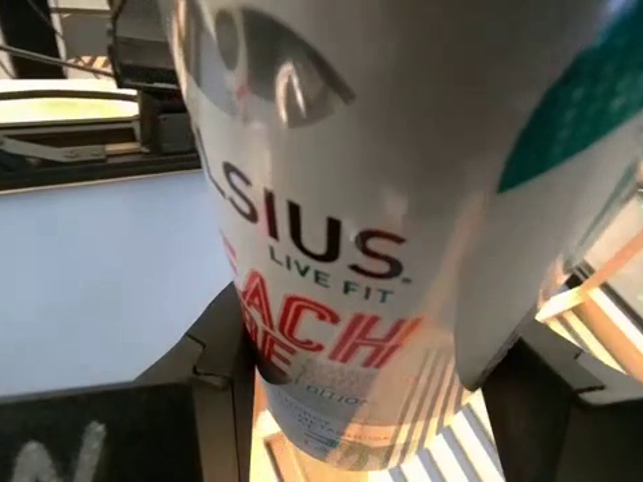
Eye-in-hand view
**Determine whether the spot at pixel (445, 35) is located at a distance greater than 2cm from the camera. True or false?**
True

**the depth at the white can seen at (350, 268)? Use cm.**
5.2cm

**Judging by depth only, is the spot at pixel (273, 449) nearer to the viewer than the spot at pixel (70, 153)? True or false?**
True

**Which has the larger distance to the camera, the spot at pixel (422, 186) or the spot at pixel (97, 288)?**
The spot at pixel (97, 288)

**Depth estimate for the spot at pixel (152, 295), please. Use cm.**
35.8cm

